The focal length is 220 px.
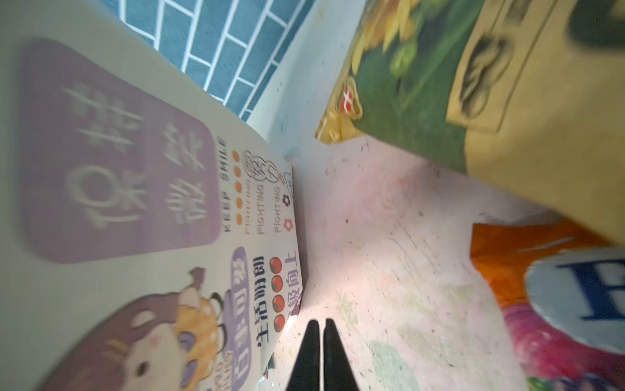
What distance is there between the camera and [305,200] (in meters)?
0.280

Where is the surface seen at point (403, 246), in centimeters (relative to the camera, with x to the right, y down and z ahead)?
(6.6, 3.0, 17.2)

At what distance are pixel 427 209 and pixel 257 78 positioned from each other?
1.346 feet

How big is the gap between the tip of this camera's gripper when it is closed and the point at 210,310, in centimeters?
6.8

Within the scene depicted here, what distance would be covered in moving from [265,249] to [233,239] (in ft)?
0.124

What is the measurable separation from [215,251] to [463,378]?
16.5 cm

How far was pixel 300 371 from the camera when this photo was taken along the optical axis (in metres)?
0.066

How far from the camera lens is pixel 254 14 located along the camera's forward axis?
33.9cm

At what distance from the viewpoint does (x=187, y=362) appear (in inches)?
4.35

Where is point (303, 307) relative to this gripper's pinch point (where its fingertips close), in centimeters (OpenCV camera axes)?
(-1.5, 6.3, 16.4)

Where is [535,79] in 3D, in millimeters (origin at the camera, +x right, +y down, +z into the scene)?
(66, -36, 67)

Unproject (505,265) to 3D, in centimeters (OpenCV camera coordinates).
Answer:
(9.0, 2.7, 10.5)

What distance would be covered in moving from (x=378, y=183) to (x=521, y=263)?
11.2 cm

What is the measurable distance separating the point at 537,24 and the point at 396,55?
0.054 meters

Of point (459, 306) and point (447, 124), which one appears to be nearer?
point (447, 124)

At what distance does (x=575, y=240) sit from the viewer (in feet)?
0.304

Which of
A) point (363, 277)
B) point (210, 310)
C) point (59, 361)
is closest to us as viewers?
point (59, 361)

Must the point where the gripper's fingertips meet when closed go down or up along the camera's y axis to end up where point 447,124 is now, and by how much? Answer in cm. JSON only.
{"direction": "up", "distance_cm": 8.2}

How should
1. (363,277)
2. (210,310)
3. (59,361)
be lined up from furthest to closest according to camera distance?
(363,277) → (210,310) → (59,361)

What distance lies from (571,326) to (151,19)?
508 mm

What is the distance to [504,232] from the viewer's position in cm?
12.2

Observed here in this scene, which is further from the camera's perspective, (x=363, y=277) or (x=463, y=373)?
(x=363, y=277)

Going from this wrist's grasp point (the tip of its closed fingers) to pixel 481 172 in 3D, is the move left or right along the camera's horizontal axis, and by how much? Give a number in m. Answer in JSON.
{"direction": "right", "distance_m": 0.069}

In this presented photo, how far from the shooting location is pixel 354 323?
0.656 feet

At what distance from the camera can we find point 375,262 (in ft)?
0.622

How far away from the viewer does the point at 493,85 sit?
7.6cm

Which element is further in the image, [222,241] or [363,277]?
[363,277]
